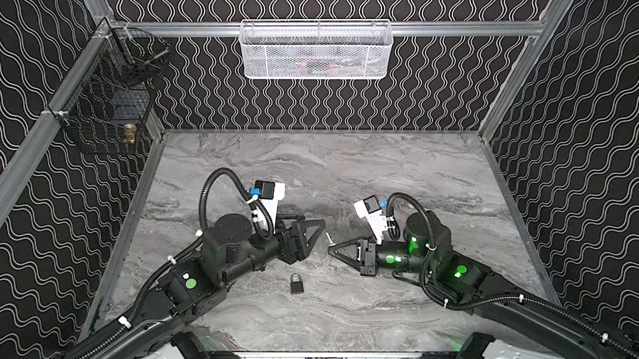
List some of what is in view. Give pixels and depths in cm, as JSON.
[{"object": "brass padlock in basket", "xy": [129, 128], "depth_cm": 82.6}, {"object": "aluminium back horizontal rail", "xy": [529, 27], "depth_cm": 95.4}]
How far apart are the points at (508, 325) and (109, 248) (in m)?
0.977
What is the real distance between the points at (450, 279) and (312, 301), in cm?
39.4
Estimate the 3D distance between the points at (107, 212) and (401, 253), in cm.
80.4
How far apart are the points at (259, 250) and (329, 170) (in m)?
0.579
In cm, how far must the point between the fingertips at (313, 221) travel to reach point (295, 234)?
8.4
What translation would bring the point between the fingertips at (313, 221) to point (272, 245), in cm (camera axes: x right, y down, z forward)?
-7.3, 2.8, -8.2
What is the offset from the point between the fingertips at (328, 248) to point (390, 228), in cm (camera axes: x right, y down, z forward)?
11.7, -4.7, -3.4
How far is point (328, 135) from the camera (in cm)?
121.9
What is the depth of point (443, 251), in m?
0.553
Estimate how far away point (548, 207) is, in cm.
93.1
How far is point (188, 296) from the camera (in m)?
0.503
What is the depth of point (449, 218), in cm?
100.9
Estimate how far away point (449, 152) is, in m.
1.173
